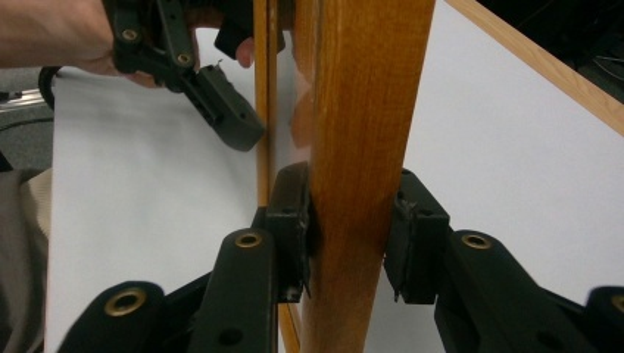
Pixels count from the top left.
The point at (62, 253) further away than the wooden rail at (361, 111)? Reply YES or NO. YES.
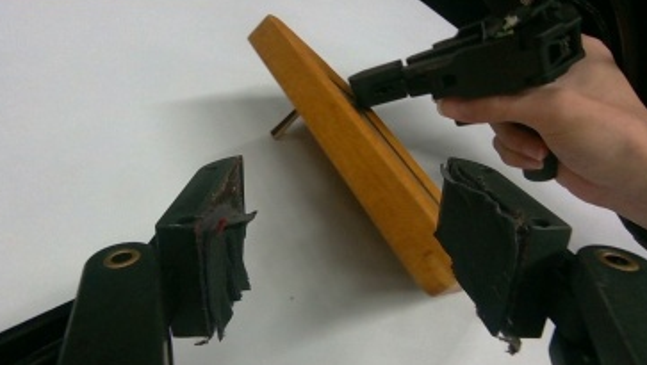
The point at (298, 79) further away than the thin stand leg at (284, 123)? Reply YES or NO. NO.
